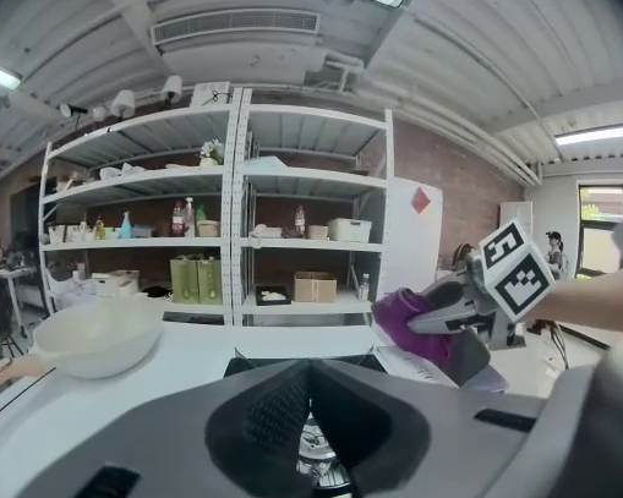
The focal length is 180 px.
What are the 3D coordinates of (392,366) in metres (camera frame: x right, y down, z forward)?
(0.117, 0.164, 0.220)

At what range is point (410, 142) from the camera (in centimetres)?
195.4

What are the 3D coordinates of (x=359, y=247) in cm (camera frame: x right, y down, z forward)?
(30.8, -1.1, 118.3)

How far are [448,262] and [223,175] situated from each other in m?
2.67

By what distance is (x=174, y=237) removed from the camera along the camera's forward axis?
0.96m

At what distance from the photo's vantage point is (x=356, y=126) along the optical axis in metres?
1.21

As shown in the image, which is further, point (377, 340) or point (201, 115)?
point (201, 115)

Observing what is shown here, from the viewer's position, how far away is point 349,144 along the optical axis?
5.000 feet

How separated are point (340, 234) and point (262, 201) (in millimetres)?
848

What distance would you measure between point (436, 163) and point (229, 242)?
8.275 feet

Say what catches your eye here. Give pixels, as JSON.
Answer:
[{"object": "burner", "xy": [323, 468]}]

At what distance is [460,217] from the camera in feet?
7.10

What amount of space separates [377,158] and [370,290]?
1432 mm

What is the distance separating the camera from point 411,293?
0.24 meters

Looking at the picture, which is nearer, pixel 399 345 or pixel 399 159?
pixel 399 345

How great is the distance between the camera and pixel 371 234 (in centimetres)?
140.3

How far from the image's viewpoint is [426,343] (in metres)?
0.23

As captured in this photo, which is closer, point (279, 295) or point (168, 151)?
point (279, 295)
